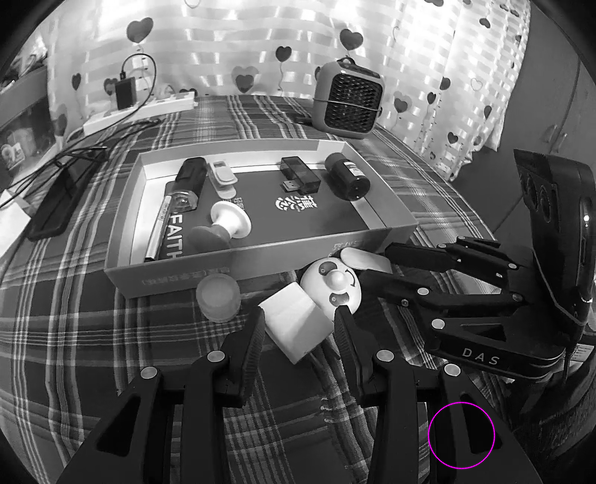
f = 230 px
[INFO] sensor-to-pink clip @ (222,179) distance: 18.6 cm
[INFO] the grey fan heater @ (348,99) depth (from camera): 29.7 cm
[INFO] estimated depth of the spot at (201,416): 4.8 cm
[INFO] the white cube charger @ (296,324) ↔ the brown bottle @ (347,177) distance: 15.5 cm
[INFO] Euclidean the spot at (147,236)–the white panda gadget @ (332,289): 15.0 cm
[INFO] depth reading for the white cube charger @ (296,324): 12.4 cm
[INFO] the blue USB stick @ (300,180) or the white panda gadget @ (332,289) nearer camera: The white panda gadget
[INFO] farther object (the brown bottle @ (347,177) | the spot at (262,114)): The spot at (262,114)
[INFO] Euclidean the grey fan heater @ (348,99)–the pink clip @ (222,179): 25.6 cm
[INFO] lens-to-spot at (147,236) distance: 15.8 cm
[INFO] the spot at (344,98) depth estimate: 29.5 cm
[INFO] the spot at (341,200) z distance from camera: 23.0 cm
